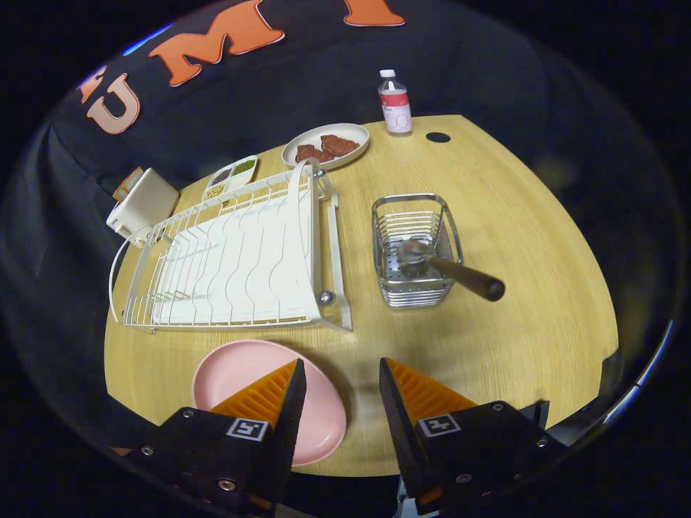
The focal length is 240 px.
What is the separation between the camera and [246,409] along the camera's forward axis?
7.9 cm

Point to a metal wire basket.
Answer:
(414, 248)

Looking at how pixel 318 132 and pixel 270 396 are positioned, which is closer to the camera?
pixel 270 396

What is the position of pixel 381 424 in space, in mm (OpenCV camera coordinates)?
(39, 192, 181)

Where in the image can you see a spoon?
(445, 267)

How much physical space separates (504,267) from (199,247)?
49.0cm

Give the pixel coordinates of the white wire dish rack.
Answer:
(237, 259)

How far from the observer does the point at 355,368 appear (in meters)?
0.224

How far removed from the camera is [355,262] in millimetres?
297

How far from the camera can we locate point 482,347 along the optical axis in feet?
0.660

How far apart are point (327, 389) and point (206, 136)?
0.772m

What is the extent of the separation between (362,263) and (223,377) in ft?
0.803

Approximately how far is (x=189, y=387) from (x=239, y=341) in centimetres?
15.7

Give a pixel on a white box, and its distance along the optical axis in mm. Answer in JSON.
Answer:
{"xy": [142, 203], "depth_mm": 403}

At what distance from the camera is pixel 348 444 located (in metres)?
0.173

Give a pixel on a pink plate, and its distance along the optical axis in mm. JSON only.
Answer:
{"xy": [244, 378], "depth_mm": 230}

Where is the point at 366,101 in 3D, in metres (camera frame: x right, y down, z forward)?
(0.059, -0.468, 0.478)

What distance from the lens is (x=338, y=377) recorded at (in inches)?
8.73

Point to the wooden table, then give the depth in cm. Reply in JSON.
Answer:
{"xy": [517, 216], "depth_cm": 27.0}

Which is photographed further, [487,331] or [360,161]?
[360,161]

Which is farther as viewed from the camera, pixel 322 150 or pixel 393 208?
pixel 322 150

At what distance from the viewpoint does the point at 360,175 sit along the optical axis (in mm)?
383

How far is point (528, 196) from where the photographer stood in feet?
0.917
